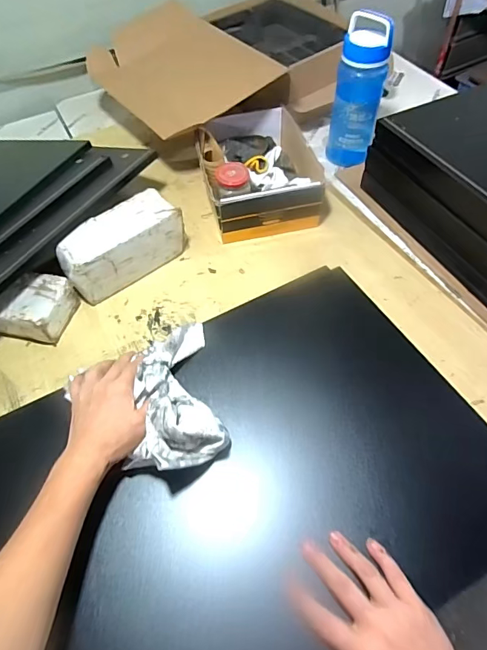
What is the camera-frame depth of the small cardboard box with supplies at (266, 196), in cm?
88.6
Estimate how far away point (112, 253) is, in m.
0.720
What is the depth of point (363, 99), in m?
0.850
